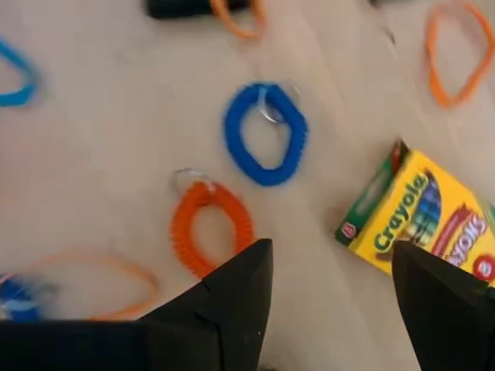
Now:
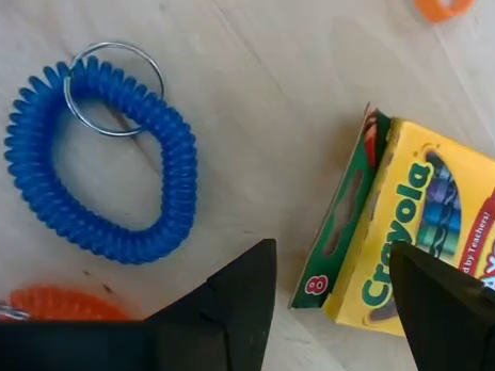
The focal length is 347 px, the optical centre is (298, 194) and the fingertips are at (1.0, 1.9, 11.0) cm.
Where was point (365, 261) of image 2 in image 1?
[379, 222]
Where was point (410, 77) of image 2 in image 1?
[424, 130]
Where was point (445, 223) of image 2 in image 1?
[430, 214]
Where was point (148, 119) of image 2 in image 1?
[289, 117]
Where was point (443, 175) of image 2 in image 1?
[433, 185]
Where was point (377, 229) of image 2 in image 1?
[390, 206]
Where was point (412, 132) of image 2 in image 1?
[419, 157]
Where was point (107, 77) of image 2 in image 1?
[278, 94]
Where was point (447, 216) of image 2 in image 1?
[432, 210]
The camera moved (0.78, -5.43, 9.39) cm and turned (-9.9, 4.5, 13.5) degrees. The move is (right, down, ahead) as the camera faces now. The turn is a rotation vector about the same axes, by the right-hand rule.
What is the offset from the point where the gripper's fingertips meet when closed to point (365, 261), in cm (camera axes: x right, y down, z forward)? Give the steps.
In image 1: (379, 222)
Lens distortion: small
With the camera's turn undone = (379, 222) rotated by (9.9, -4.5, -13.5) degrees = (348, 146)
Parallax in y = 146 − 261 = -115 px
Pixels from centre = 146 − 194 = -48 px
Depth = (focal length × move down − pixels from centre × move ahead) ÷ parallax = (347 × (-5.43) − (-48) × 9.39) ÷ (-115) = (-1884.21 − (-450.72)) ÷ (-115) = -1433.49 ÷ (-115) = 12.5 cm
Right of the camera = (x − centre x) × depth ÷ focal length = (365 − 298) × 12.5 ÷ 347 = 2.4 cm
Down from the camera = (y − centre y) × depth ÷ focal length = (261 − 194) × 12.5 ÷ 347 = 2.4 cm
From the fingertips = (right, down, depth) − fingertips = (2.4, 2.4, 12.5) − (1.0, 1.9, 11.0) = (1.4, 0.5, 1.5) cm
Is that point where the fingertips would close? maybe
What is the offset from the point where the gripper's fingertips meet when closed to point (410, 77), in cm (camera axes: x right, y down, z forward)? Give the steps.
In image 1: (424, 130)
Lens distortion: small
With the camera's turn undone = (424, 130) rotated by (9.9, -4.5, -13.5) degrees = (374, 42)
Parallax in x = 374 − 410 = -36 px
Pixels from centre = 374 − 298 = 76 px
Depth = (focal length × move right − pixels from centre × move ahead) ÷ parallax = (347 × 0.78 − 76 × 9.39) ÷ (-36) = (270.66 − 713.64) ÷ (-36) = -442.98 ÷ (-36) = 12.3 cm
Right of the camera = (x − centre x) × depth ÷ focal length = (410 − 298) × 12.3 ÷ 347 = 4.0 cm
Down from the camera = (y − centre y) × depth ÷ focal length = (77 − 194) × 12.3 ÷ 347 = -4.1 cm
From the fingertips = (right, down, depth) − fingertips = (4.0, -4.1, 12.3) − (1.0, 1.9, 11.0) = (3.0, -6.0, 1.3) cm
Is that point where the fingertips would close? no
